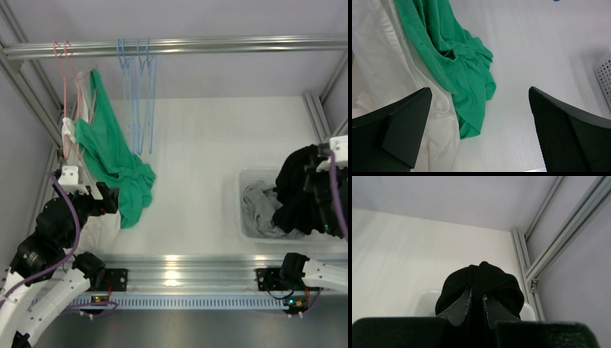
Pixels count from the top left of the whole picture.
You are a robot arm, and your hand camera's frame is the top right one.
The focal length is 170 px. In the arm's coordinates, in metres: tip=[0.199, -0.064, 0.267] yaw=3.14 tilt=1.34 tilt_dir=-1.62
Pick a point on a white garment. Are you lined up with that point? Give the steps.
White garment: pixel (377, 52)
Going straight down, the gripper lands at: (459, 126)
Gap right in the image ≈ -0.110 m
Gap up in the image ≈ 0.052 m
Image right, in the arm's axes = (cos(yaw), sin(yaw)) = (cos(3.14), sin(3.14)) = (-1.000, 0.002)
Image up, in the arm's axes = (-sin(yaw), cos(yaw)) = (-0.002, -1.000)
Move = gap right * image right + gap up * image up = -0.110 * (-1.000, 0.002) + 0.052 * (-0.002, -1.000) = (0.110, -0.052) m
Goal = tip + move = (0.199, -0.064) + (0.110, -0.052) = (0.309, -0.116) m
Distance to move = sqrt(0.110^2 + (-0.052)^2) = 0.122 m
Lined up (within 0.02 m)? 0.122 >= 0.02, so no
